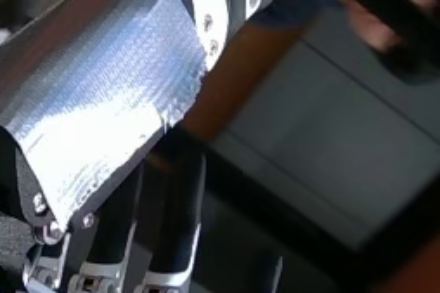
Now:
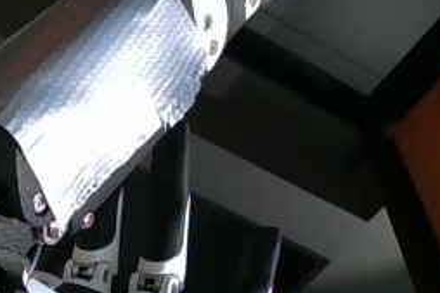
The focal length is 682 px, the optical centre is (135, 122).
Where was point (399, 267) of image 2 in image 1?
out of view
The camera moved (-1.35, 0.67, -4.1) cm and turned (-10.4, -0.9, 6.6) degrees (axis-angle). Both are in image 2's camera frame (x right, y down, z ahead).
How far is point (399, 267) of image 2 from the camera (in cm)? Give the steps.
Same point in image 1: out of view, so can't triangulate
Estimated depth: about 256.5 cm
